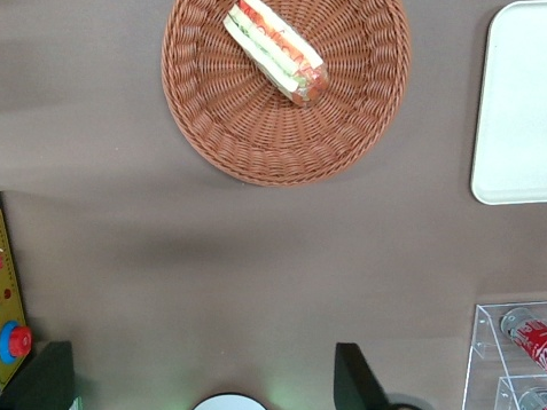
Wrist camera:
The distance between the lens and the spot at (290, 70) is four hundred sixty-one millimetres.
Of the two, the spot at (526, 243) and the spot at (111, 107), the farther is the spot at (526, 243).
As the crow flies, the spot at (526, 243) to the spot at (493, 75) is two hundred fifty-nine millimetres.
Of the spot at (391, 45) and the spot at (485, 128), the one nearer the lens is the spot at (391, 45).
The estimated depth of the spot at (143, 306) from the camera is six hundred sixty-six millimetres.
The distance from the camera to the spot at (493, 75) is six hundred six millimetres.
